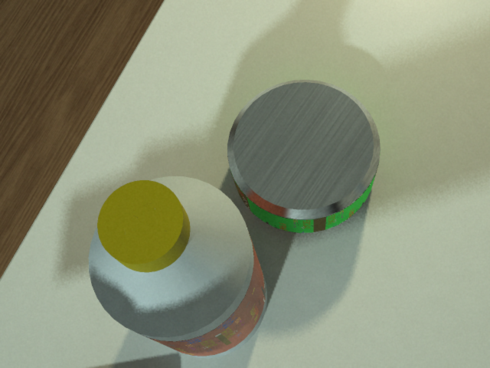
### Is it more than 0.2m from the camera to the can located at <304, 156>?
Yes.

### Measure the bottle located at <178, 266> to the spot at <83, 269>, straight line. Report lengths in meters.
0.156

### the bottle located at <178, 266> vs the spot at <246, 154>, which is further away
spot at <246, 154>

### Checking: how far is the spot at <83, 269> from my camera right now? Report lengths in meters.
0.355

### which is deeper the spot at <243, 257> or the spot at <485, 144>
spot at <485, 144>

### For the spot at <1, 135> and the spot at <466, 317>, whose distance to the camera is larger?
spot at <1, 135>

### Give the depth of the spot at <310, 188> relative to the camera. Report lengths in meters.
0.321

